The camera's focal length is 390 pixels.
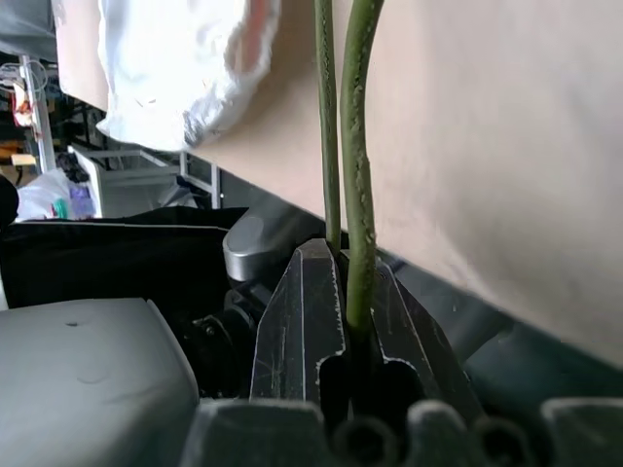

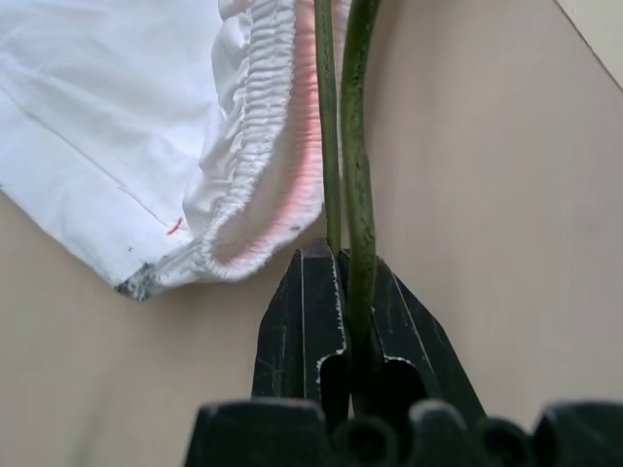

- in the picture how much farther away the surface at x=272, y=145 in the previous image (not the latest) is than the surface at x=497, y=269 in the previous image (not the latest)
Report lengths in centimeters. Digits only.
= 6.8
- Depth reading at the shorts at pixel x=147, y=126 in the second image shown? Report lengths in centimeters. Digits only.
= 19.1
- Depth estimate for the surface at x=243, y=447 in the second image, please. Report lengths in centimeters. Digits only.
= 4.6
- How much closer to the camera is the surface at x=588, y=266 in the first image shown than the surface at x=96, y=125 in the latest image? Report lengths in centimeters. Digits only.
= 10.1
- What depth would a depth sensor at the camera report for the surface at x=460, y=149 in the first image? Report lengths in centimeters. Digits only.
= 11.0
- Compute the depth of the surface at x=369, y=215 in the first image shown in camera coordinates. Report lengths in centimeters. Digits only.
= 6.2
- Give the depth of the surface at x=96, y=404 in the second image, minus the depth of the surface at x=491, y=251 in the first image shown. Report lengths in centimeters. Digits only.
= 4.9
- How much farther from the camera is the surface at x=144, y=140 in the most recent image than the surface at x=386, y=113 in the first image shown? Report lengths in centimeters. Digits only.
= 6.2
